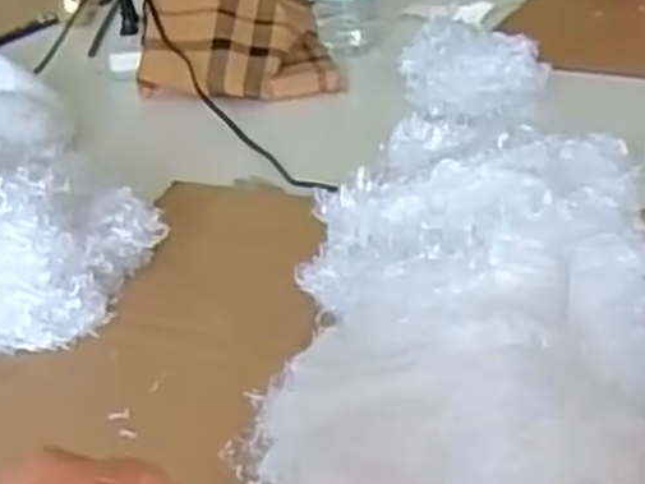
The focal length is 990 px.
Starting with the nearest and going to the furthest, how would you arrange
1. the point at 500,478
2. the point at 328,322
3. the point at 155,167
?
the point at 500,478 → the point at 328,322 → the point at 155,167

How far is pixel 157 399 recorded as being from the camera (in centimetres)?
57.2

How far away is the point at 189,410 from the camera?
0.560 meters

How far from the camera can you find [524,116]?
902 millimetres

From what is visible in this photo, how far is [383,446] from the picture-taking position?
45.3 cm

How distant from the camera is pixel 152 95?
103.9 cm

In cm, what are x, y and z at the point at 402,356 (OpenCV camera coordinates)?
(3.8, 5.5, 47.4)

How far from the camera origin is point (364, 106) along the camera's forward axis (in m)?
1.115

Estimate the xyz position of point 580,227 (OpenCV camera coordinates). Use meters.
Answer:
(0.137, -0.007, 0.528)

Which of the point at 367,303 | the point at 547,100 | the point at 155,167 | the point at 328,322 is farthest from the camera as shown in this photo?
the point at 547,100

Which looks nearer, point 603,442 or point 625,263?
point 603,442

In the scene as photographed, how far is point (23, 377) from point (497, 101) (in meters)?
0.497

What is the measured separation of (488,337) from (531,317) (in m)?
0.023

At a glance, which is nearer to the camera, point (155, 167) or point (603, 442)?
point (603, 442)

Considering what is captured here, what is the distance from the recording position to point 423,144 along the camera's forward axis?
626 millimetres

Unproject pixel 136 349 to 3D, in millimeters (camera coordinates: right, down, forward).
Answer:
(-117, 67, 619)

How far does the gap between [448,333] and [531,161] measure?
0.380 ft

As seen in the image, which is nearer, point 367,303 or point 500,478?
point 500,478

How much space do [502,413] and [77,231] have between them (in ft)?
1.074

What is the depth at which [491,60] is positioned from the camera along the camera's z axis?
35.28 inches

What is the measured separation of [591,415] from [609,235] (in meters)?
0.116

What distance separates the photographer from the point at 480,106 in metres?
0.904

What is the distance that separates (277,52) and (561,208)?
55.0 centimetres
